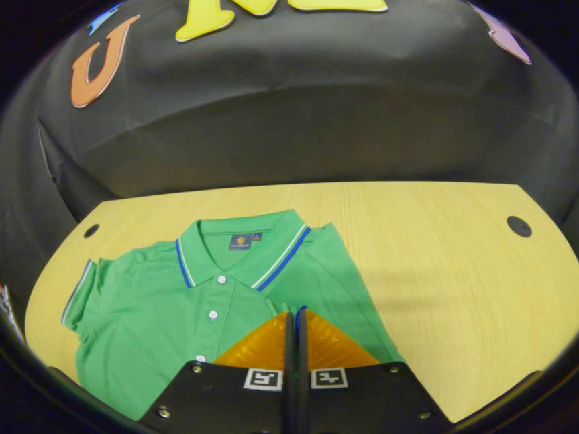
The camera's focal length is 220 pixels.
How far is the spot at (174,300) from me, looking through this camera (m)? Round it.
0.19 metres.
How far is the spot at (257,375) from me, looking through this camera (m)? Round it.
0.06 metres.
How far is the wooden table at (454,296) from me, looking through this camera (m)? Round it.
0.15 metres.
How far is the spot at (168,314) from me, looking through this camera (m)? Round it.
0.18 metres.
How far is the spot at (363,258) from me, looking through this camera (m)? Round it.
0.21 metres.
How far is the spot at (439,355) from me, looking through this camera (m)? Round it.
0.11 metres.
